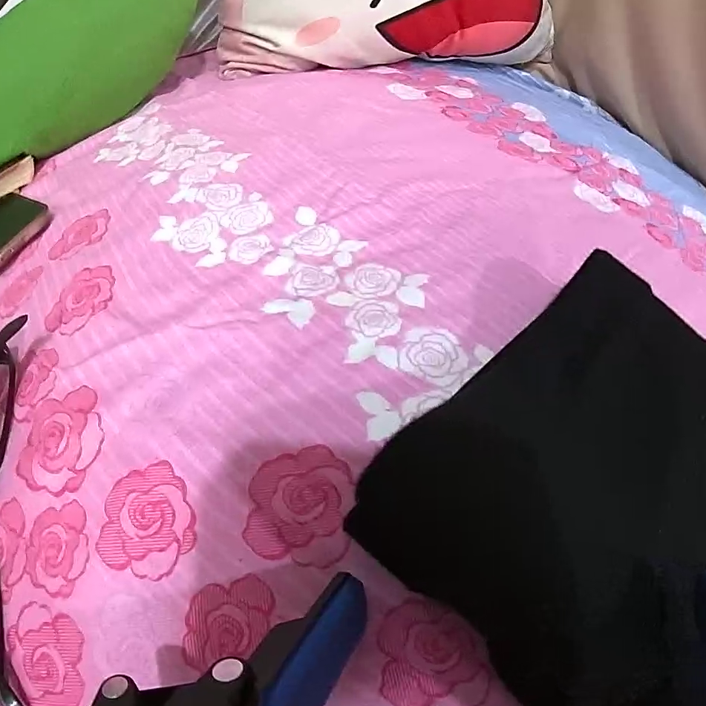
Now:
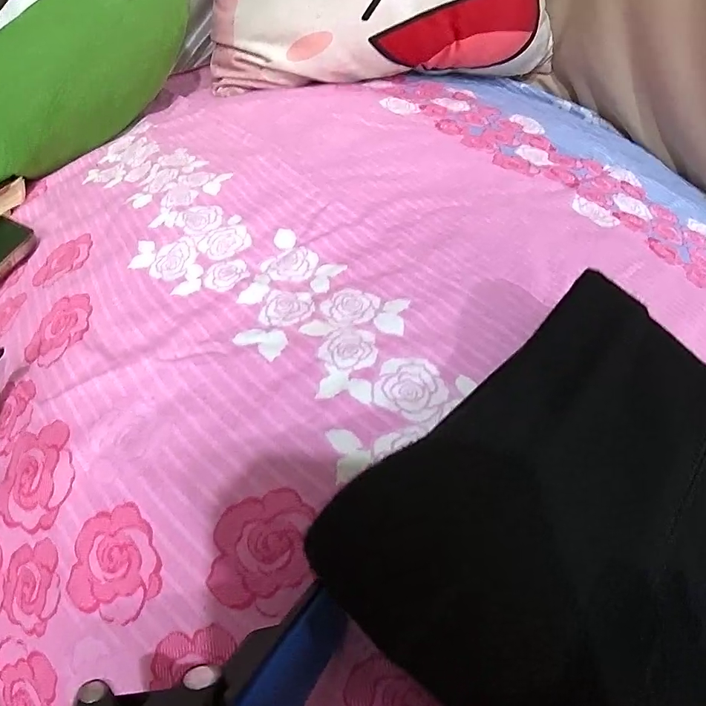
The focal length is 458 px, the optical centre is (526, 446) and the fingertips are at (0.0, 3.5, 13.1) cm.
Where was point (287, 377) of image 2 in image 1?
[316, 343]
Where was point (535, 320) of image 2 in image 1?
[546, 296]
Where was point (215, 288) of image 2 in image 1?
[240, 260]
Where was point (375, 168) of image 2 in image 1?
[387, 151]
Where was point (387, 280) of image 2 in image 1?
[406, 256]
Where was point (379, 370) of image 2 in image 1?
[404, 338]
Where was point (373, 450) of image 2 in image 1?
[400, 411]
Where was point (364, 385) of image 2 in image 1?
[390, 352]
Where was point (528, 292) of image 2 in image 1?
[537, 270]
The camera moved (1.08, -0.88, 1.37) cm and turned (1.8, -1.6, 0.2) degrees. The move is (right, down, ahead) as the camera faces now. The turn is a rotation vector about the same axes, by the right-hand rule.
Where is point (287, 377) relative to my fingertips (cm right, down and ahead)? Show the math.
In image 1: (316, 343)
Lens distortion: too large to triangulate
Depth by eye ≈ 14.5 cm
Right of the camera ≈ -8.4 cm
Down from the camera ≈ -2.4 cm
From the fingertips = (right, down, depth) - fingertips = (-8.4, -2.4, 14.5) - (0.0, 3.5, 13.1) = (-8.4, -5.9, 1.4) cm
Between the fingers? no
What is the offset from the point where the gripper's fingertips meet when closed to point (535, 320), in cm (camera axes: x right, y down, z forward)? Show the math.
In image 1: (546, 296)
Lens distortion: small
Corrected for the turn = (546, 296) rotated by (-1.8, 1.6, -0.2) degrees = (558, 311)
Disparity in x = 558 - 535 = 23 px
Pixels from centre = 558 - 526 = 32 px
Depth = (focal length * move right - pixels from centre * move ahead) / disparity = (458 * 1.08 - 32 * 1.37) / 23 = (494.64 - 43.84) / 23 = 450.8 / 23 = 19.6 cm
Right of the camera ≈ 0.4 cm
Down from the camera ≈ -5.6 cm
From the fingertips = (right, down, depth) - fingertips = (0.4, -5.6, 19.6) - (0.0, 3.5, 13.1) = (0.4, -9.1, 6.5) cm
Between the fingers? no
